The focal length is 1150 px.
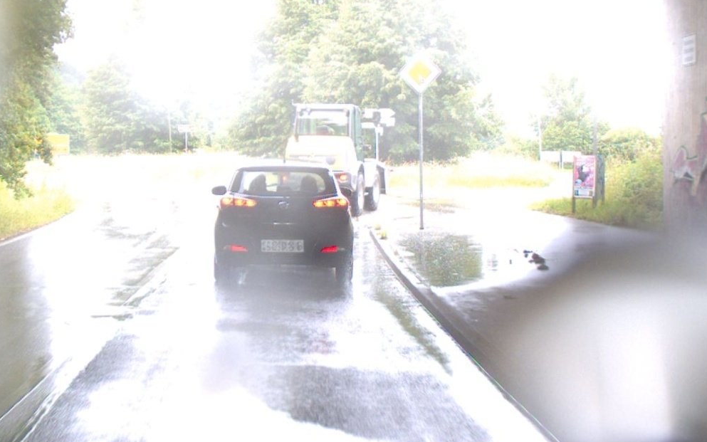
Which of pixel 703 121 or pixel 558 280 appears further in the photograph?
pixel 703 121

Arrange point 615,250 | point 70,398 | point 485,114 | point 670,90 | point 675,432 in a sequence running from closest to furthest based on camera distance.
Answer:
point 675,432
point 70,398
point 615,250
point 670,90
point 485,114

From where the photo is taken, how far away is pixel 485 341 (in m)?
9.12

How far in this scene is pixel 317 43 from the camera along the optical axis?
59188 mm

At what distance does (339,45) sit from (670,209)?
34.7 meters

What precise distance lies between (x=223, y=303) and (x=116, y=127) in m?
63.8

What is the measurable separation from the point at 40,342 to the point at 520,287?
546 centimetres

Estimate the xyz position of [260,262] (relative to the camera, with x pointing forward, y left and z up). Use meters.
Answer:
(13.36, 1.08, -0.46)

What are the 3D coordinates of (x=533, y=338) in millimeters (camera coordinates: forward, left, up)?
(9190, -1411, -875)

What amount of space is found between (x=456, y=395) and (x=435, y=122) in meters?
46.5

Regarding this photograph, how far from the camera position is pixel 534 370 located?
776 cm

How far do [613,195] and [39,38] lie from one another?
13.4m

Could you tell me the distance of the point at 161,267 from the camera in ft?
50.4

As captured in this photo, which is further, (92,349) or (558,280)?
(558,280)

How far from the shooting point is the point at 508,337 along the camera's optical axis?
922cm

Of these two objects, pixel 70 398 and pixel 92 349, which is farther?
pixel 92 349

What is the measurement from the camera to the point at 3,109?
20391 millimetres

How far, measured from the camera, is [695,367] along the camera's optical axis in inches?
311

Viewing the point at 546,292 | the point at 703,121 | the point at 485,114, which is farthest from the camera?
the point at 485,114

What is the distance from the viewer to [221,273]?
13.3 meters

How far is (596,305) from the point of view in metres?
10.9

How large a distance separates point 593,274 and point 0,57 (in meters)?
11.4

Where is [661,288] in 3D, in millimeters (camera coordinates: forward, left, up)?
(12126, -3179, -656)
